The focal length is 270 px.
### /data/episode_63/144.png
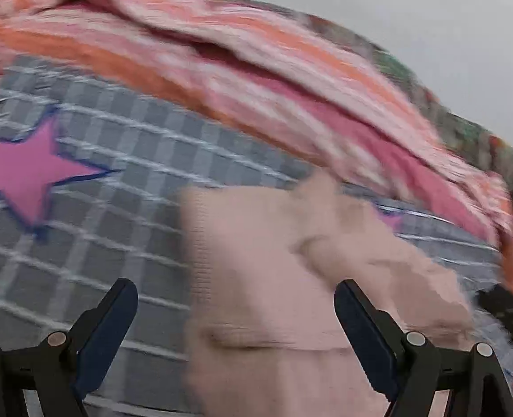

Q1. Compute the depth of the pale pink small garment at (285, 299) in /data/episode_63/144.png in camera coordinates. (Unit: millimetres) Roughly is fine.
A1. 210

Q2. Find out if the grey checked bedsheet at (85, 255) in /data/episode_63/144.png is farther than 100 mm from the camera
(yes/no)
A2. Yes

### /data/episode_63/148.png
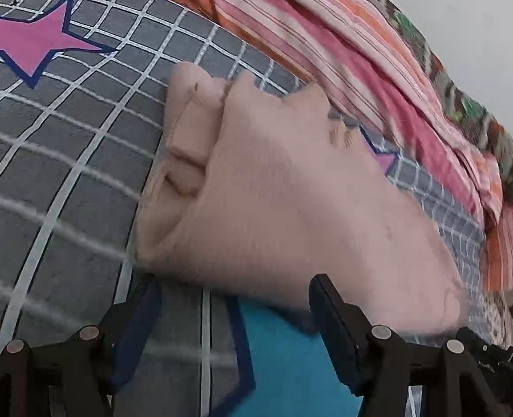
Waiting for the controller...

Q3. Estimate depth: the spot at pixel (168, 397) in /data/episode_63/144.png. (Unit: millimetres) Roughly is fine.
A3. 123

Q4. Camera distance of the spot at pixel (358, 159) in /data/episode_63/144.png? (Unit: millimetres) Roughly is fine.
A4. 381

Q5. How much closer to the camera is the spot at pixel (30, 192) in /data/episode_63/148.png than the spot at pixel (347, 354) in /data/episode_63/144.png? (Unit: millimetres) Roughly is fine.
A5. 92

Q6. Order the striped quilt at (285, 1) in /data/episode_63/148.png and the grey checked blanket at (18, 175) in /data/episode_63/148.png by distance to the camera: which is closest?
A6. grey checked blanket

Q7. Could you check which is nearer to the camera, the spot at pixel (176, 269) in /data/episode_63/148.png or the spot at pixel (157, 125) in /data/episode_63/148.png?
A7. spot at pixel (176, 269) in /data/episode_63/148.png

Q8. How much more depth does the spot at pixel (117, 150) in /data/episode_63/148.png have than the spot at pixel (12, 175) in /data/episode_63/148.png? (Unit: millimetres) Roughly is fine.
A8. 56

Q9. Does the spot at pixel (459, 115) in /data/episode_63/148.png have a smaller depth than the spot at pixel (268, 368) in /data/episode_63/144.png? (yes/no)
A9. No

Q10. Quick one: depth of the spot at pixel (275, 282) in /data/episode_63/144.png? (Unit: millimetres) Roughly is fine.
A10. 220

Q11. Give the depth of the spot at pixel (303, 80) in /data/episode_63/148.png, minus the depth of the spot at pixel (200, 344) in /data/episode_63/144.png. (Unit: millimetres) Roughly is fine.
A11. 190

